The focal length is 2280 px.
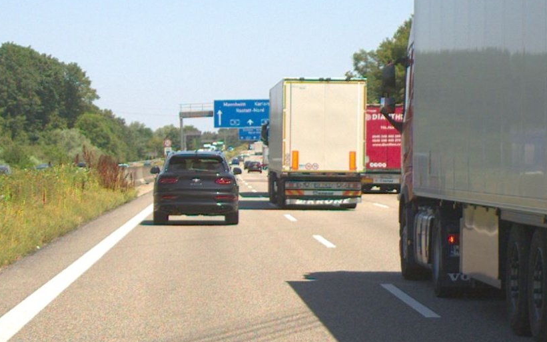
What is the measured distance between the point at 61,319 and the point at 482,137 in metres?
4.49

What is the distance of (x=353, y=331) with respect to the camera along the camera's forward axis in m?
20.6

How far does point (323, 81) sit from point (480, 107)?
46090 mm

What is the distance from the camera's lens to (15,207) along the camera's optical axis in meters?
40.9

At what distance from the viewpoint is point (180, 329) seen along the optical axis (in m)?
20.6

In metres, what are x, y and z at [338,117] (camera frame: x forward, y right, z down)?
(68.80, 1.96, -1.59)

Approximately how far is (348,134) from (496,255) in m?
45.4

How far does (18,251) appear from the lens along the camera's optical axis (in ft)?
108

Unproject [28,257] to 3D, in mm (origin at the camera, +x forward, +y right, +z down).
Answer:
(33408, -3589, 1263)

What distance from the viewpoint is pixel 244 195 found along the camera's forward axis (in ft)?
167

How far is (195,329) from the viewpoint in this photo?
20641mm

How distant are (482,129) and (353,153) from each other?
46202 mm

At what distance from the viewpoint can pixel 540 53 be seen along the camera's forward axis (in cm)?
1856

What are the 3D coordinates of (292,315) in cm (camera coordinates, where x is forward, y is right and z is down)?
(2272, 19, 142)

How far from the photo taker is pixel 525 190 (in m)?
19.5

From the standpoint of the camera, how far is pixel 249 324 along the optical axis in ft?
69.2
